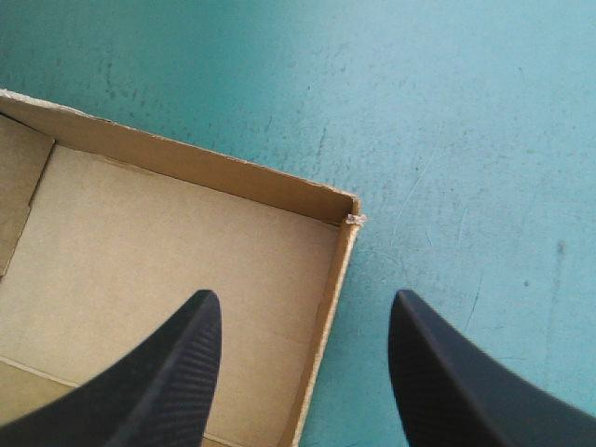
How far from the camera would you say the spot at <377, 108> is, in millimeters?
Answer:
~382 millimeters
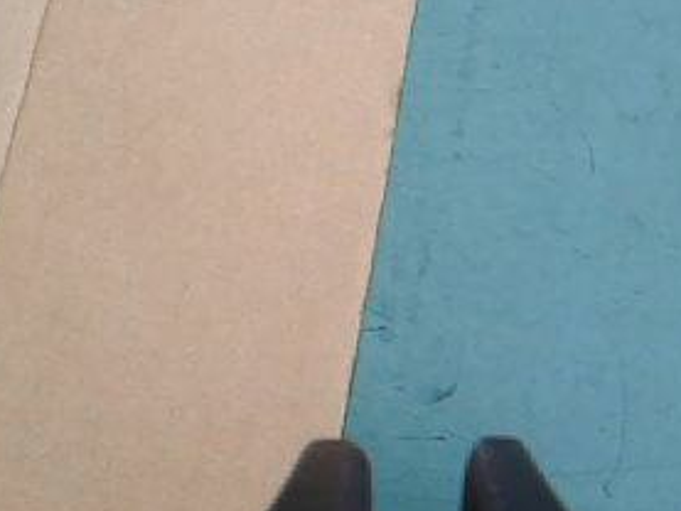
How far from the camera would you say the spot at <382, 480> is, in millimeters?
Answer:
~302 millimeters
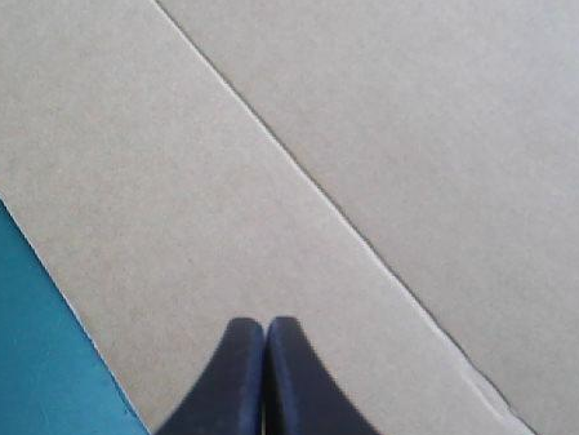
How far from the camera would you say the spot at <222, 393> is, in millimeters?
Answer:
~90 millimeters
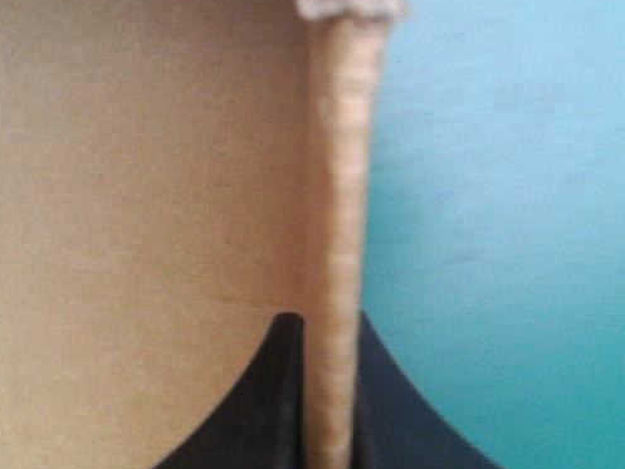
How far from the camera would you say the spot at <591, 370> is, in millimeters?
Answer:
~225 millimeters
